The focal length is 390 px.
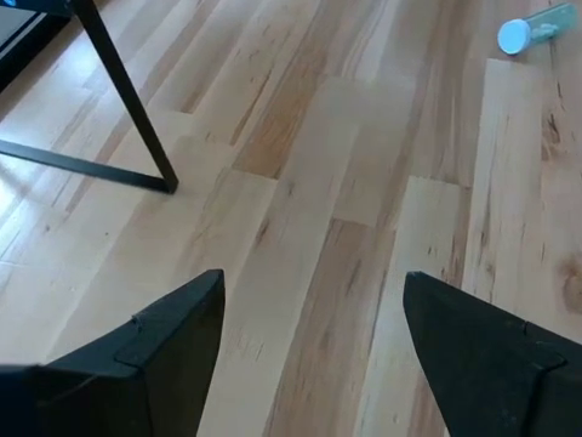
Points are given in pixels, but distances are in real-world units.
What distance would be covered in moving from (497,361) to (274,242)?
0.19 meters

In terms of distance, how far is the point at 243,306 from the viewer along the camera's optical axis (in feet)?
0.76

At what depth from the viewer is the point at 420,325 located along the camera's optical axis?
0.316 feet

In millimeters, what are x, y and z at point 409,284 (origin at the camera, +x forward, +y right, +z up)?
(105, 31, -18)

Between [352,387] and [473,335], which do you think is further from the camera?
[352,387]

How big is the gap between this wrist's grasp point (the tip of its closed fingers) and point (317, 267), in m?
0.13

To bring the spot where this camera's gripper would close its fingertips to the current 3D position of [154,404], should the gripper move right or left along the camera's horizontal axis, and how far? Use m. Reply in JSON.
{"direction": "left", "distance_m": 0.030}

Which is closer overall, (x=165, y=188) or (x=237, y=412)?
(x=237, y=412)

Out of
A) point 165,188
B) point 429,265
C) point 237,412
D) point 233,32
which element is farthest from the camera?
point 233,32

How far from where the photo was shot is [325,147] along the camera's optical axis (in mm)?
293

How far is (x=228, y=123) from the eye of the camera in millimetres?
310

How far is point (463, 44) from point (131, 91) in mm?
289

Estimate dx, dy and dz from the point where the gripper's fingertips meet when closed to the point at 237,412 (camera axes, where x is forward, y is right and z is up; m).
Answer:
(0.093, -0.037, -0.081)

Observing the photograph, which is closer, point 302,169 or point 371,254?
point 371,254

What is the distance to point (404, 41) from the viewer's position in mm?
353

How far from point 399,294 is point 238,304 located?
0.313 ft

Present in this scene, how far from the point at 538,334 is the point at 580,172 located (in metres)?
0.26

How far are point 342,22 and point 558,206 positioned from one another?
246 millimetres

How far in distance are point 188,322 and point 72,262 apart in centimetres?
21.6

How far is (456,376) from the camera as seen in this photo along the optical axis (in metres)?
0.08

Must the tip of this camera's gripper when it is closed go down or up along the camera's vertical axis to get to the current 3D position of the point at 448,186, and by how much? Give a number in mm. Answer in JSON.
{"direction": "up", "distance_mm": 42}

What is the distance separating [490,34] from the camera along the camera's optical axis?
0.35 metres

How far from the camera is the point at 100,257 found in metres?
0.25

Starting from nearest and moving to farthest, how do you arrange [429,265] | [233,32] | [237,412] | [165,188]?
[237,412] < [429,265] < [165,188] < [233,32]

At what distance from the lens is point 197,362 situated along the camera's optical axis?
8.0 cm

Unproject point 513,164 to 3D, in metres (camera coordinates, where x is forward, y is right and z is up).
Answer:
(0.277, 0.156, 0.038)

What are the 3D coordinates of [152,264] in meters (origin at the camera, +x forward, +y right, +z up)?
(0.249, -0.089, -0.029)
